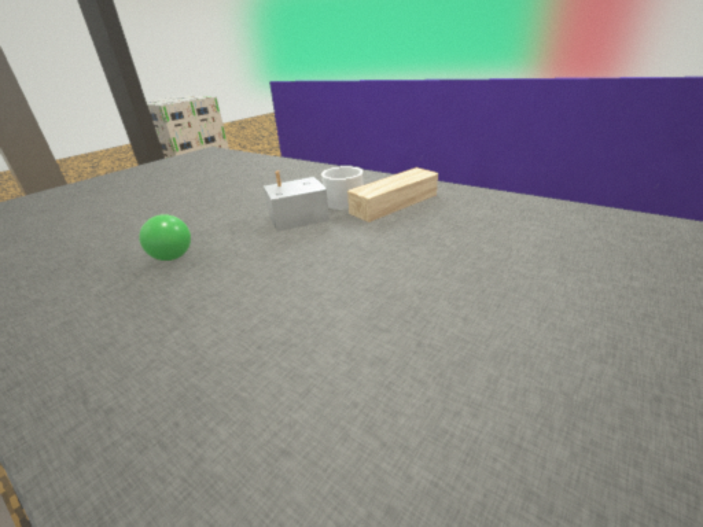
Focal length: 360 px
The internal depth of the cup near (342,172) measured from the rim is 47 mm.
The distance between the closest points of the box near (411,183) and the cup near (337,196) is 13 mm.
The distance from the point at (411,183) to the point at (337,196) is 114 mm.
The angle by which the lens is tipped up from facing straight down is 59°.
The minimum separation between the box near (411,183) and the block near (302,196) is 34 mm.
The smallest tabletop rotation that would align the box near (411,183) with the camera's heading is 53°.
